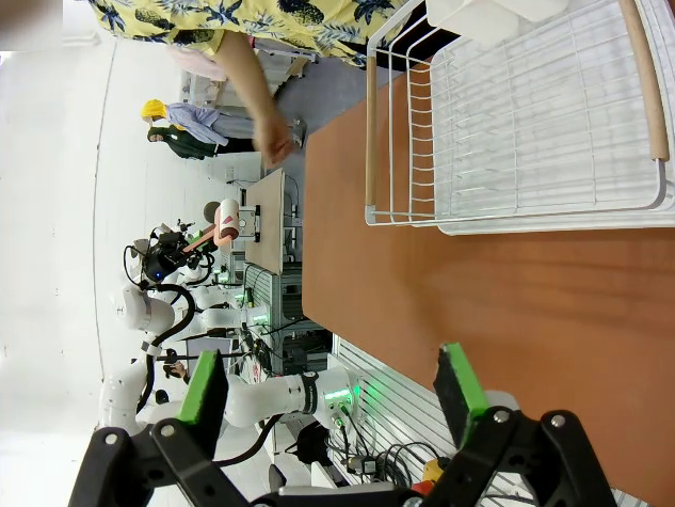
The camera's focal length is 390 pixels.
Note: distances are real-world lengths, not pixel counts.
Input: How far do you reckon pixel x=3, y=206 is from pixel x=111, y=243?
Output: 131 centimeters
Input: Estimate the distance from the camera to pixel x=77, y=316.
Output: 312 centimeters
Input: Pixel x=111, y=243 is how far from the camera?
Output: 328 centimeters
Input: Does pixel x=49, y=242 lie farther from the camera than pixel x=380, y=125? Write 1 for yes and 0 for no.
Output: 1
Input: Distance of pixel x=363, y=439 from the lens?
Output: 103 centimeters
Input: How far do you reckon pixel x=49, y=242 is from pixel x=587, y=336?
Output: 406 centimeters
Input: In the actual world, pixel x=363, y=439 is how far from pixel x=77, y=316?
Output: 334 centimeters
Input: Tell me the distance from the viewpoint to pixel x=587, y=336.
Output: 37 centimeters
